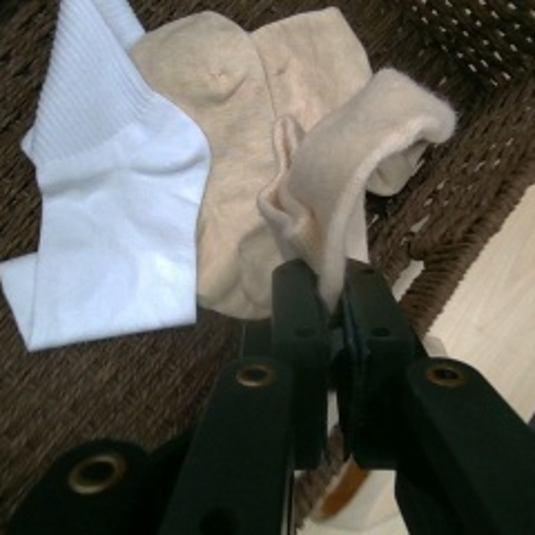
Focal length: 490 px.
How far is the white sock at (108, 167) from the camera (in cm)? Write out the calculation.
True size ~ 15.5 cm
Edge pixels: (94, 336), (120, 39)
Size in pixels = sqrt((120 - 94)**2 + (336 - 39)**2) = 298 px
Depth = focal length * true size / size in pixels = 490 * 15.5 / 298 = 25.5 cm
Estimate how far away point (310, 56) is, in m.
0.27
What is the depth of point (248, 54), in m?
0.26
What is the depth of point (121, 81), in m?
0.24
